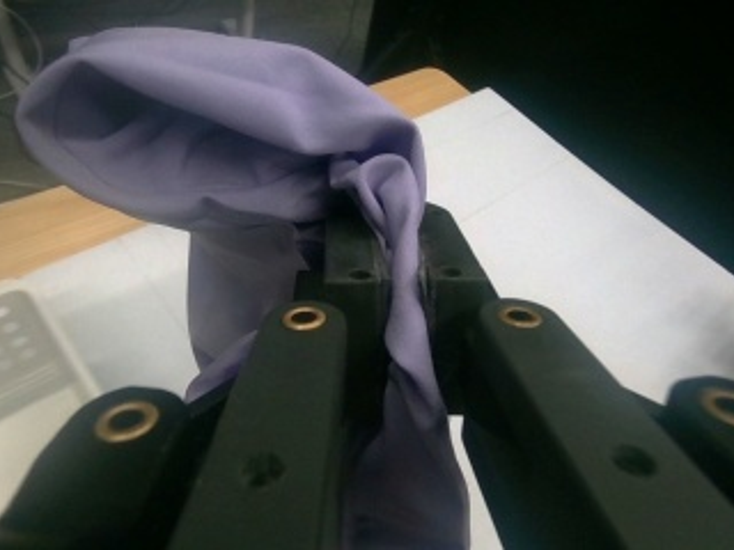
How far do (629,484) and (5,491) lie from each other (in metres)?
0.37

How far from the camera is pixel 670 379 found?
461mm

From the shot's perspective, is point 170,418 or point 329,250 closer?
point 170,418

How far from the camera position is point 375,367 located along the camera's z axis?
0.09 m

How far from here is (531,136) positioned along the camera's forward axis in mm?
648

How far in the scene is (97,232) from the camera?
431mm

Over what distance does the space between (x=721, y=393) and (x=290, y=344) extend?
0.06 m

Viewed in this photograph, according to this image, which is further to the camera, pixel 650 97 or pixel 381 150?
pixel 650 97

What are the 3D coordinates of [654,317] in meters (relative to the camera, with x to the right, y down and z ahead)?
(0.290, 0.043, 0.505)

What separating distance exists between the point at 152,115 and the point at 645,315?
0.52 metres

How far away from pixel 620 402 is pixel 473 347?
0.03 m

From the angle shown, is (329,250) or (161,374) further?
(161,374)

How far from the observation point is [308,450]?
0.05 metres

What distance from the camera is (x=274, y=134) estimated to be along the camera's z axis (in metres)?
0.10

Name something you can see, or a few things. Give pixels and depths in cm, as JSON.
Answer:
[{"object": "cloth", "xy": [251, 173], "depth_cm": 10.9}]

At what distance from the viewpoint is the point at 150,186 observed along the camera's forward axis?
0.359 ft

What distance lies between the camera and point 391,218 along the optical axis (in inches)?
3.93

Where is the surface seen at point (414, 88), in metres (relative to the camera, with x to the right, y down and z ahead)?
(0.064, -0.255, 0.680)
